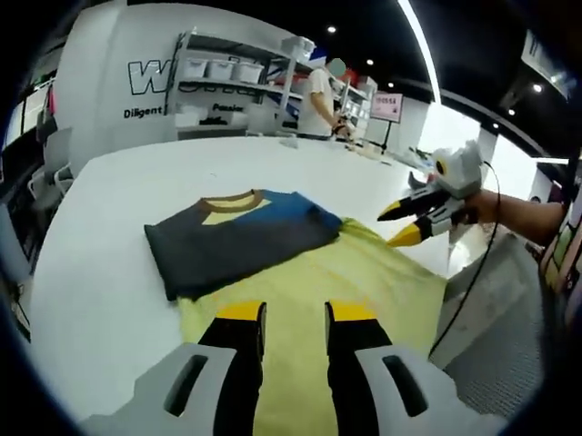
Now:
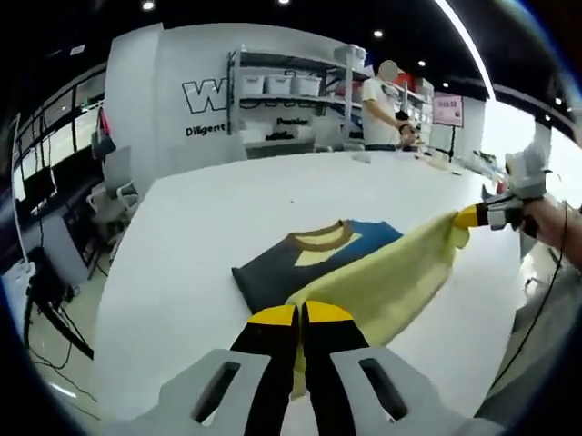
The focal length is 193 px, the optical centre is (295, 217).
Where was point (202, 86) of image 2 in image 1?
[146, 67]
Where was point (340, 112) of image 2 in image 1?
[277, 101]
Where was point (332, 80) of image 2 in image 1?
[274, 69]
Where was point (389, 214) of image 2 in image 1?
[304, 187]
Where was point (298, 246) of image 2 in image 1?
[208, 209]
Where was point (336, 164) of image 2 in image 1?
[263, 147]
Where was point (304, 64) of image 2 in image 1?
[250, 51]
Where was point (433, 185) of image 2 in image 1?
[357, 169]
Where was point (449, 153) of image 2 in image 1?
[382, 146]
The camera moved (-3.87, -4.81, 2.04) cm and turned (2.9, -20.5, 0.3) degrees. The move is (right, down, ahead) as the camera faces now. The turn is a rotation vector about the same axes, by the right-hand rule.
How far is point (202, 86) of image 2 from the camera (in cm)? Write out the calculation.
Same point in image 1: (146, 67)
Lens distortion: too large to triangulate
Estimated depth ~ 182.0 cm
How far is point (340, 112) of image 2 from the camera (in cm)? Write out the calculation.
Same point in image 1: (277, 101)
Lens distortion: too large to triangulate
Estimated depth ~ 284.1 cm
